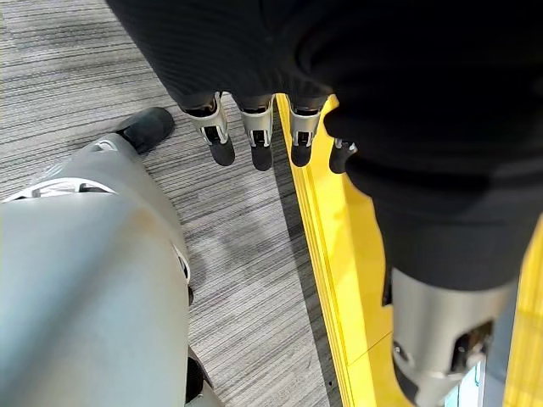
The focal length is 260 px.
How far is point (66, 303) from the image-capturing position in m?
0.123

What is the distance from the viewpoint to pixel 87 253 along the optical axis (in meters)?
0.149

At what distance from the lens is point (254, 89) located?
86 mm

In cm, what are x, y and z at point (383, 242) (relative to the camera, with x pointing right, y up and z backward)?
(2.8, -0.6, -7.1)

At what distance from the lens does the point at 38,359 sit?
0.100m

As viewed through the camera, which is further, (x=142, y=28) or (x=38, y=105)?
(x=38, y=105)

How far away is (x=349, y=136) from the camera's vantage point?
2.44 inches

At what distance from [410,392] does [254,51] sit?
10.5 centimetres

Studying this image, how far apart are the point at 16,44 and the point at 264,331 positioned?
0.812 m

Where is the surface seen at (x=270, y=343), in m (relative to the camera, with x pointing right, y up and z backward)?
(-0.021, -0.373, -0.795)

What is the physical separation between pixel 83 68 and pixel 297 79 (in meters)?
0.586

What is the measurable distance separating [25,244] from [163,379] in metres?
0.101

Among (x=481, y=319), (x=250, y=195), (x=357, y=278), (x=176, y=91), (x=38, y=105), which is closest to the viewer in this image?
(x=481, y=319)

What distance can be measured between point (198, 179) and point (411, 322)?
1.958 ft

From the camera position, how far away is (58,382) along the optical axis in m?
0.099

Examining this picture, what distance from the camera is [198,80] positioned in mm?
83

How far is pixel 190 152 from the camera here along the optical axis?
59.3cm

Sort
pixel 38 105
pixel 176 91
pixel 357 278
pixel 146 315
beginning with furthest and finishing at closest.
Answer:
pixel 357 278 > pixel 38 105 > pixel 146 315 > pixel 176 91

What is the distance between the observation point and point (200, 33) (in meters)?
0.063

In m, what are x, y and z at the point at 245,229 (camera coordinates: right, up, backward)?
(-0.084, -0.027, -0.699)

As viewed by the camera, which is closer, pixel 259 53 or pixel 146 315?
pixel 259 53

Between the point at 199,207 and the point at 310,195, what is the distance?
0.895 ft
